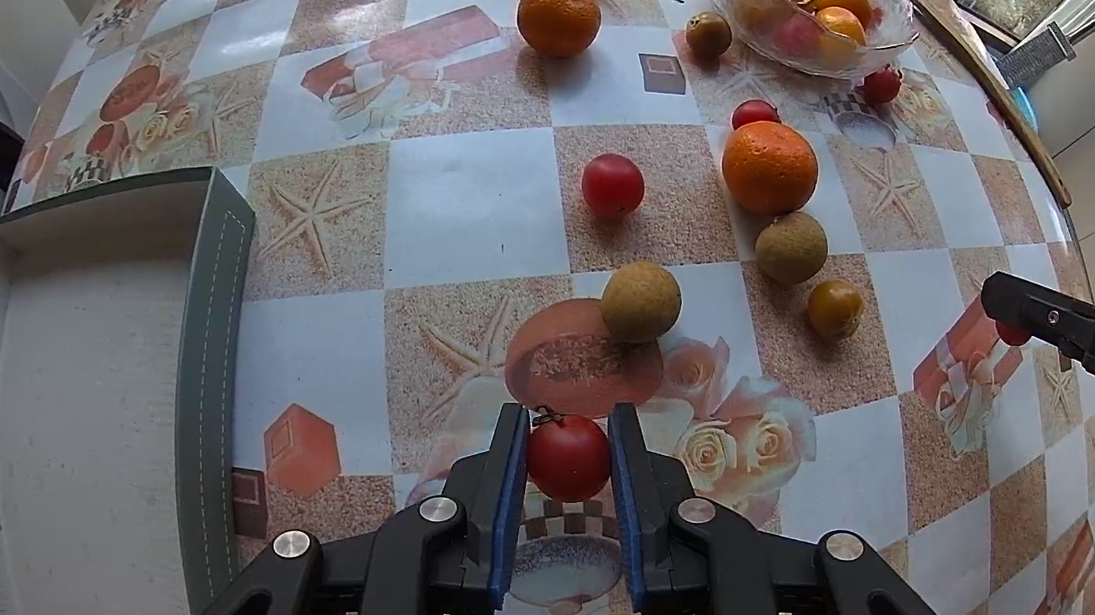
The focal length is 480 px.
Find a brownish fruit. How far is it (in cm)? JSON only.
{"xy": [836, 304], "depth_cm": 15.7}
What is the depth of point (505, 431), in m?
0.105
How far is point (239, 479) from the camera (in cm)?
13.4
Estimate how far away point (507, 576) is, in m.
0.074
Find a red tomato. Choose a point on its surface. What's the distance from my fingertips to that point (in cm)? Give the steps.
Where the fingertips would meet: at (568, 419), depth ≈ 13.1 cm
Red tomato: at (610, 180), depth ≈ 16.2 cm
Forward = object depth - fingertip depth = 16.2 - 13.1 = 3.1 cm
Right of the fingertips ≈ 1.4 cm
Down from the fingertips ≈ -7.4 cm
Total distance = √(forward² + right² + down²) = √(3.1² + 1.4² + (-7.4)²) = 8.1 cm
